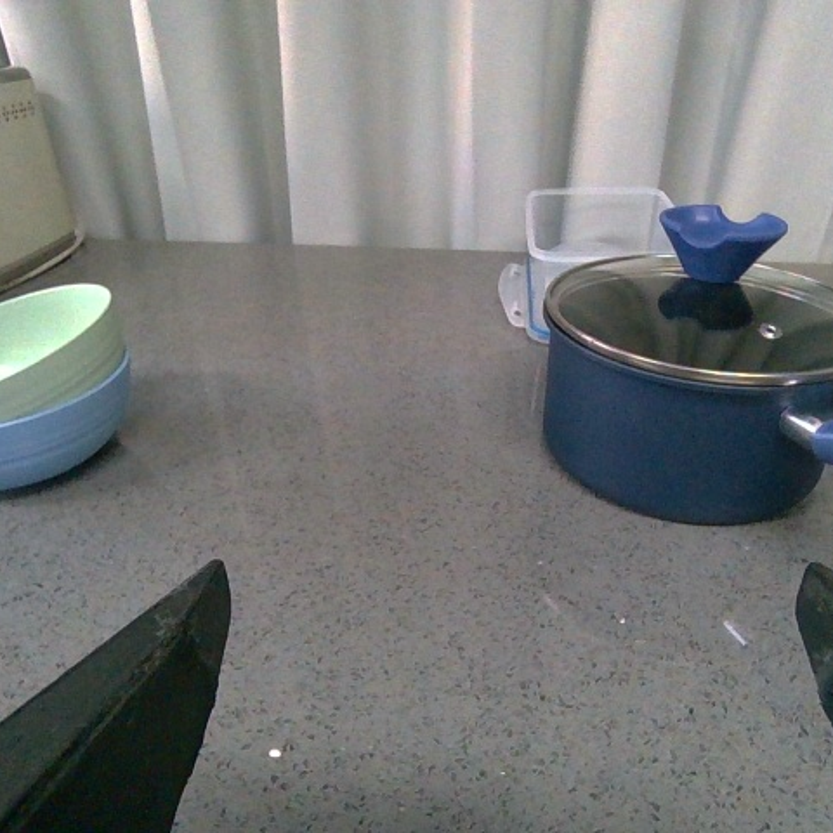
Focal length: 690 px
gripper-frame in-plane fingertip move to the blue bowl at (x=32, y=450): left 21.8 centimetres; down 11.6 centimetres
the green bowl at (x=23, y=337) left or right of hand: left
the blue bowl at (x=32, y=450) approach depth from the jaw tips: 21.9 centimetres
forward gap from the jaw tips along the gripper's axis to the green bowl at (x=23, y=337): 32.6 centimetres
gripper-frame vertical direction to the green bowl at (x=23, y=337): down
